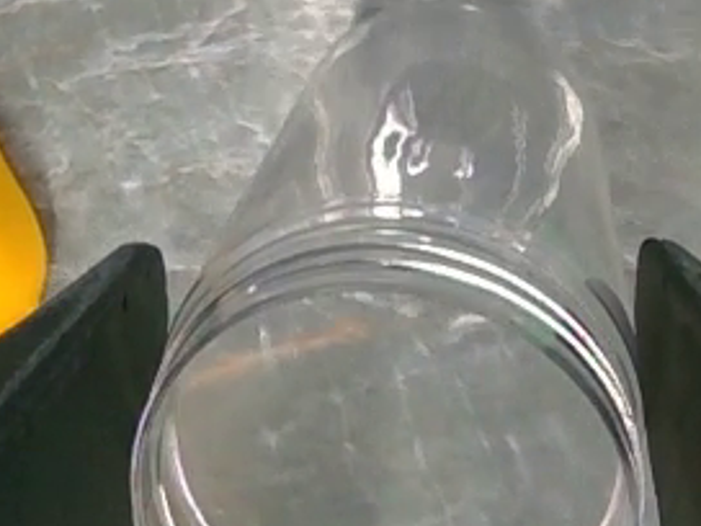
The camera is separated from the point at (697,483) by 0.117 metres.
As the crow flies, the point at (596,63) to the point at (501,475) is 0.143 metres.
Between the point at (119,189) and the point at (501,475), the object deeper in the scene is the point at (119,189).
The point at (617,168) appears at a camera distance of 0.273 metres.
Along the camera's viewing axis, the point at (112,506) is 0.124 metres out.
